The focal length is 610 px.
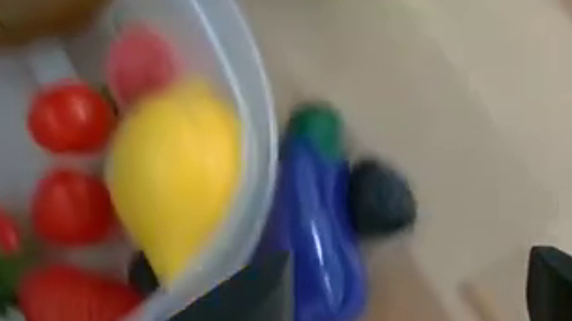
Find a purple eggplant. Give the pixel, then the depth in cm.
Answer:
(314, 247), 18.2 cm

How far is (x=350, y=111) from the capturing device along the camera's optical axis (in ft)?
0.710

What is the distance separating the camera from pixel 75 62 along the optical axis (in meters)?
0.238

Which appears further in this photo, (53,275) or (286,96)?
(286,96)

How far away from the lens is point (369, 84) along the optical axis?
0.713ft

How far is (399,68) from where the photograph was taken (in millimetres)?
217

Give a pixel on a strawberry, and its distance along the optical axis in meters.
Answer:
(73, 310), 0.184 meters

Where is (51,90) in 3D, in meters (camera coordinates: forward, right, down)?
(0.195, -0.071, -0.021)

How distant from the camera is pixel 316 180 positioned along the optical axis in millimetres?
189

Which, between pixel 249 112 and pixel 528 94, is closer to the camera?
pixel 249 112

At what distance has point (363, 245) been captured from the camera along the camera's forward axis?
0.205m

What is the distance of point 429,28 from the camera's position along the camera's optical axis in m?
0.218

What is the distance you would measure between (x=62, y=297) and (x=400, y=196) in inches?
4.15

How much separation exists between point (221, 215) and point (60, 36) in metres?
0.088

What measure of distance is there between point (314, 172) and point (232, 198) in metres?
0.029

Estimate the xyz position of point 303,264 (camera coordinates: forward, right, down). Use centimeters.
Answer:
(18.1, 0.6, 3.1)

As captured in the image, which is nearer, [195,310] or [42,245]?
[195,310]

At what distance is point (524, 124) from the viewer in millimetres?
205

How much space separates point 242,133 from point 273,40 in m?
0.061
